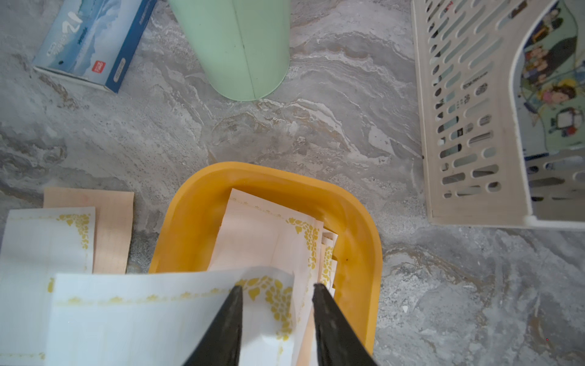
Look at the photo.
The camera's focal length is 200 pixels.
Q: If the yellow storage box near [203, 180] were nudged away from the picture's centre line, which way would it travel, left or right?
A: left
Q: A person stands in front of the camera, facing it. Which of their hands, right or left, is farther from the yellow storage box near [203, 180]?
A: left
